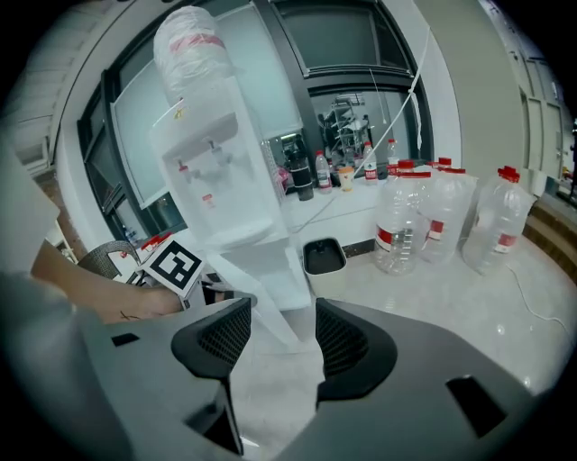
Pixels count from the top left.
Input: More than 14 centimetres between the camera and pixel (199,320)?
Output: No.
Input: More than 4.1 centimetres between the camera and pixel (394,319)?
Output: Yes.
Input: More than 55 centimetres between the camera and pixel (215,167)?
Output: No.
